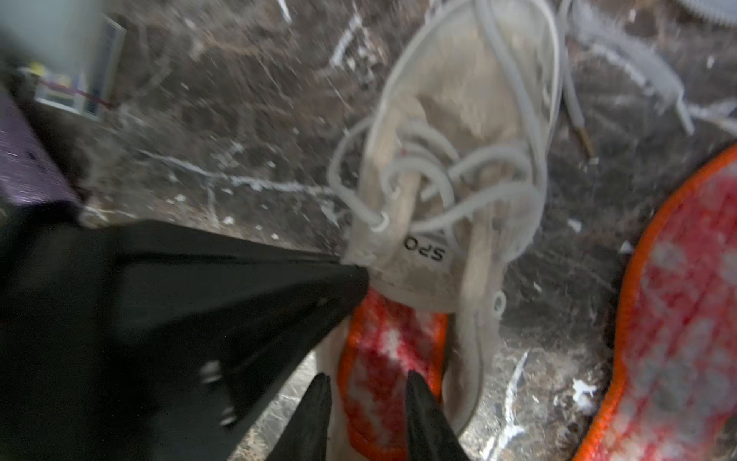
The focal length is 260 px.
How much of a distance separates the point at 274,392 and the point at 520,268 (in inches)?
5.89

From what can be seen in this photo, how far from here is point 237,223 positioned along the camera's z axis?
0.212 meters

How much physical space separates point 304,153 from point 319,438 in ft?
0.566

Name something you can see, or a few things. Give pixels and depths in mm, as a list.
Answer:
- insole [390,339]: 135 mm

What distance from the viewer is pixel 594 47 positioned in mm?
154

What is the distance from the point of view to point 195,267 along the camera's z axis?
0.072 m

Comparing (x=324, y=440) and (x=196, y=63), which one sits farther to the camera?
(x=196, y=63)

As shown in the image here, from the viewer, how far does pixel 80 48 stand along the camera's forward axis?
0.237 meters

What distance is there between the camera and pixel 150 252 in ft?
0.235

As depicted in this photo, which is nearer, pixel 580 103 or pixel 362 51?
pixel 580 103

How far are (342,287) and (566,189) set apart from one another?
148 mm

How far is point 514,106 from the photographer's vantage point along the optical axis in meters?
0.124

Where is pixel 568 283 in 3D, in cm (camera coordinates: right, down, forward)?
(12.2, 2.6, 15.4)

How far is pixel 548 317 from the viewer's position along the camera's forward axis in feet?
0.512

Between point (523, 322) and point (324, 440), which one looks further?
point (523, 322)

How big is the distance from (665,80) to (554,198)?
0.082 meters

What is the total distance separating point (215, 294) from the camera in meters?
0.067

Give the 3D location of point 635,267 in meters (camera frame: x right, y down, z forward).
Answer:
(0.149, 0.016, 0.142)
